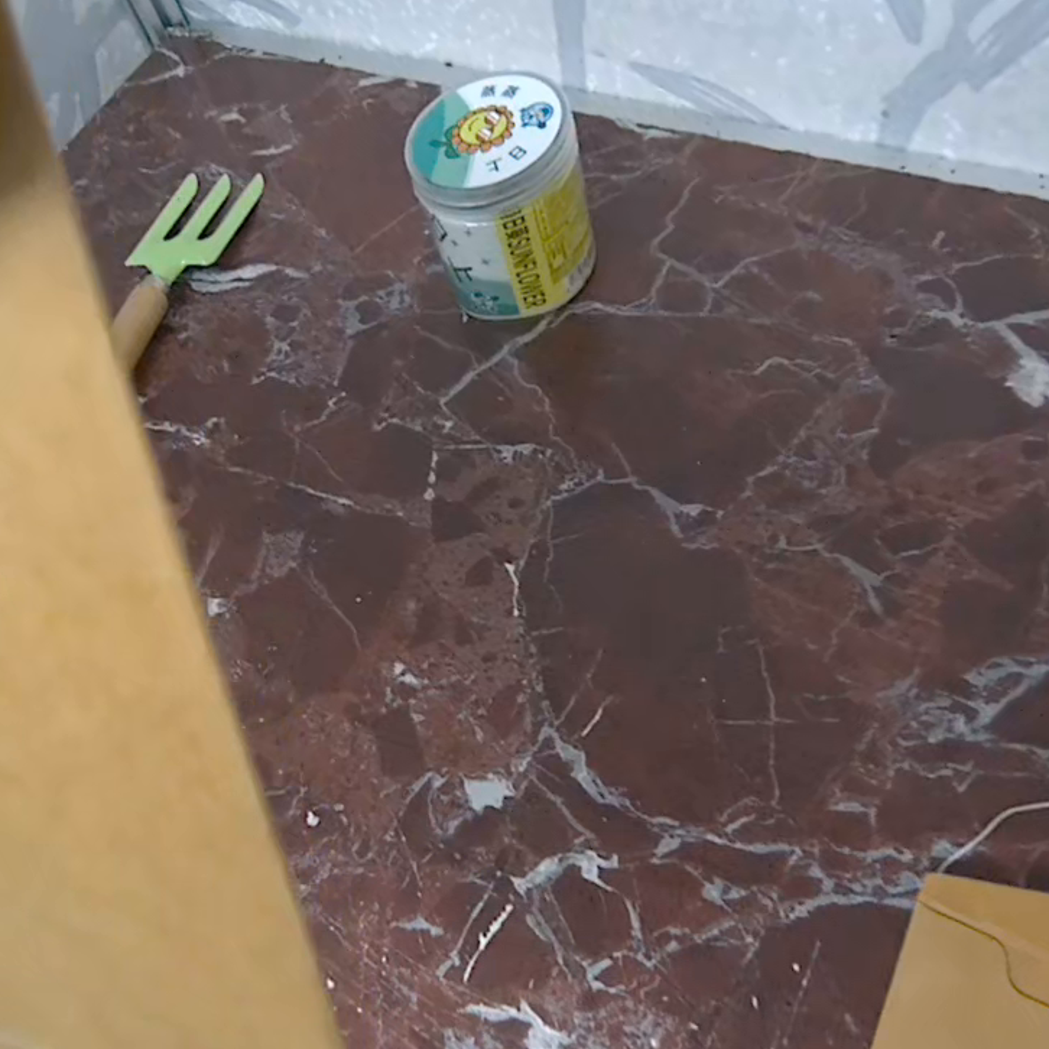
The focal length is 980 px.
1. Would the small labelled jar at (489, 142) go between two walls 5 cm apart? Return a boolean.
False
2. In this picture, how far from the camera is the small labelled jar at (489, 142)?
Approximately 47.4 cm
